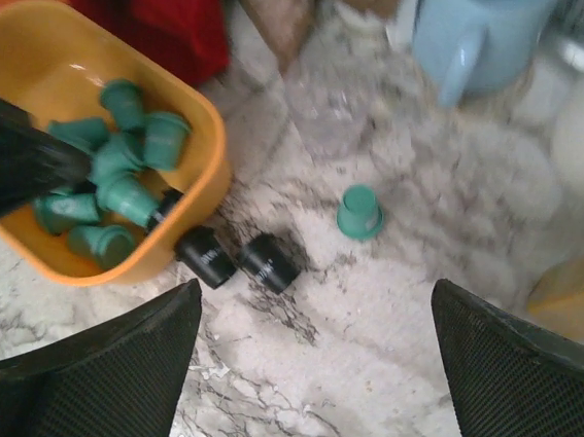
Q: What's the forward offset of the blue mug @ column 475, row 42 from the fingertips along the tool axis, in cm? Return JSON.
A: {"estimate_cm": 19.8}
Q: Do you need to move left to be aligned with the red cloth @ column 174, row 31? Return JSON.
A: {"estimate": true}
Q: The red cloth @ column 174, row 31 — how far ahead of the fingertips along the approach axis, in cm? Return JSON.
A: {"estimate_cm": 31.1}
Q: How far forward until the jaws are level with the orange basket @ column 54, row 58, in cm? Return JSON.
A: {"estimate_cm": 28.6}
